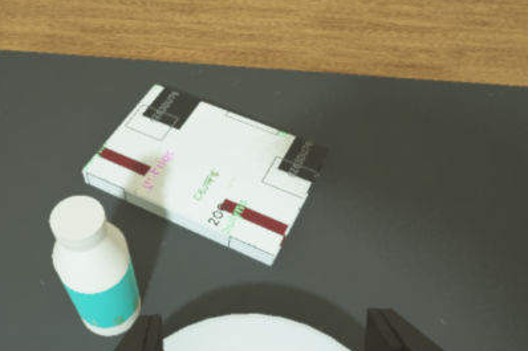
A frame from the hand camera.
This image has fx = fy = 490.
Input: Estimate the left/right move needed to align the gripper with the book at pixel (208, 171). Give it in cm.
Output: Left by 1.3 centimetres.
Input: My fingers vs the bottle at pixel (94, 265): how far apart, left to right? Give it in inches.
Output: Left by 3.1 inches.
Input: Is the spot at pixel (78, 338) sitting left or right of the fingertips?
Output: Left.
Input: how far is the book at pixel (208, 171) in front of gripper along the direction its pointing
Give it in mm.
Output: Around 321 millimetres.
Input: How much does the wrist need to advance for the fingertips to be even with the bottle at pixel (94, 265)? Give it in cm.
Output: Around 16.2 centimetres.
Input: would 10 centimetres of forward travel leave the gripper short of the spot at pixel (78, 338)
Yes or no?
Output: Yes.
